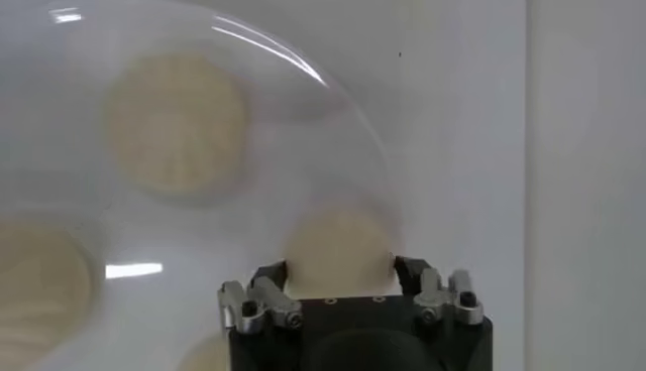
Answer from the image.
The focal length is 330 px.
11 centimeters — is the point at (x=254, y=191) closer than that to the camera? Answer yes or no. no
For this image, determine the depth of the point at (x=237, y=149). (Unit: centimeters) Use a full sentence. Relative to the camera, the point at (x=237, y=149) sits at a depth of 23.8 centimeters.
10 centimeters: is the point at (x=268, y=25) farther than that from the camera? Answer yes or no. yes
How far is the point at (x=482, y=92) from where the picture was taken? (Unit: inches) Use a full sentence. Relative to the camera, the point at (x=482, y=92) sits at a depth of 13.2 inches.
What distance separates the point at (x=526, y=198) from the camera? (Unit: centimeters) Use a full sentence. The depth of the point at (x=526, y=198) is 36.1 centimeters.
